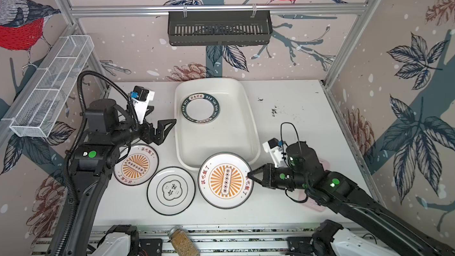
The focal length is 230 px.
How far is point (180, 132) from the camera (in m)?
1.035
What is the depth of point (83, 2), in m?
0.939
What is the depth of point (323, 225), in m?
0.685
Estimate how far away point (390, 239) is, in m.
0.461
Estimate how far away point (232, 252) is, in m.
0.757
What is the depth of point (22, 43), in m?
0.739
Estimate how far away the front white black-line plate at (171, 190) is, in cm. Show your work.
Actual size ≈ 18.3 cm
Edge pixels: (154, 173), (188, 208)
Size in pixels = √((188 - 154)² + (208 - 173)²) = 49 px
Distance from the camera = focal length · actual size / size in pixels = 230 · 18.3 / 49 = 85.9 cm
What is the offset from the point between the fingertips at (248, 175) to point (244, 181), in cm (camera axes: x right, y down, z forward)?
-1.2, 1.8, -0.4
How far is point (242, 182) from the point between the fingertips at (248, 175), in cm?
3.0
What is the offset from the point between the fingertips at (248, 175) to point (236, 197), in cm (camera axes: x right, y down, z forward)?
-4.0, 6.2, -2.5
